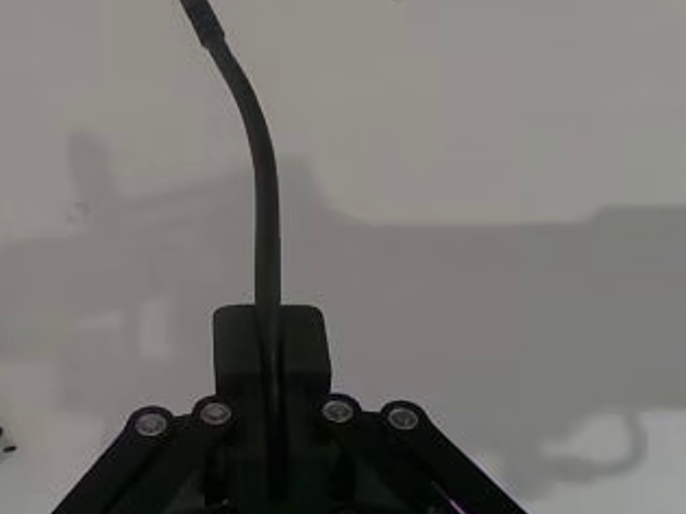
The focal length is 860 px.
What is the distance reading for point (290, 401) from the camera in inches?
5.92

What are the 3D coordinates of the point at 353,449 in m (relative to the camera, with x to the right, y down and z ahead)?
(0.001, 0.031, 0.142)

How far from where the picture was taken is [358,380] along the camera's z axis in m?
0.25

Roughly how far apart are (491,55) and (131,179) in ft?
0.49

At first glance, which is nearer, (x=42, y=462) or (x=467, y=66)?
(x=42, y=462)

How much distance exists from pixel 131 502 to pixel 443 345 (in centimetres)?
14.7

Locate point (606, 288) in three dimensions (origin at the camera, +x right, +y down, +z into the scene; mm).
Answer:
(82, 10, 281)

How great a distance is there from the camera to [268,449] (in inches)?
5.69

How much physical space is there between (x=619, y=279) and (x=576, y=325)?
0.080 ft

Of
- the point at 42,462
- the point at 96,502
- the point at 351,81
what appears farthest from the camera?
the point at 351,81

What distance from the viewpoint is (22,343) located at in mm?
250

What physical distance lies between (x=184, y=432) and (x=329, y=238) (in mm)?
146

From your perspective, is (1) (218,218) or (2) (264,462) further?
(1) (218,218)

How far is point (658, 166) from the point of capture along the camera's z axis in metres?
0.31

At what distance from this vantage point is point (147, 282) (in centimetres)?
26.8

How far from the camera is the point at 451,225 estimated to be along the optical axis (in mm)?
291

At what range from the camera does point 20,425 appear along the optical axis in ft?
0.77
